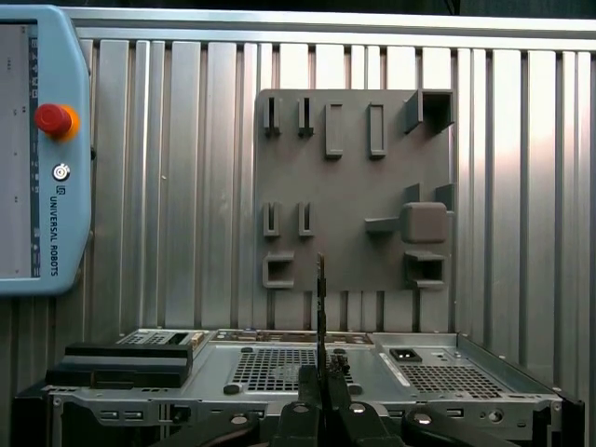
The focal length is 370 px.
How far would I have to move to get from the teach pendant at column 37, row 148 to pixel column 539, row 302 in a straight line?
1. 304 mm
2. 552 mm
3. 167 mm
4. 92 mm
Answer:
2
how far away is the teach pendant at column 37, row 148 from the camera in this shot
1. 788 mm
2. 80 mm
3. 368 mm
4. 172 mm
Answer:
3
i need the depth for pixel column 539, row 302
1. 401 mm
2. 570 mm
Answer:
1
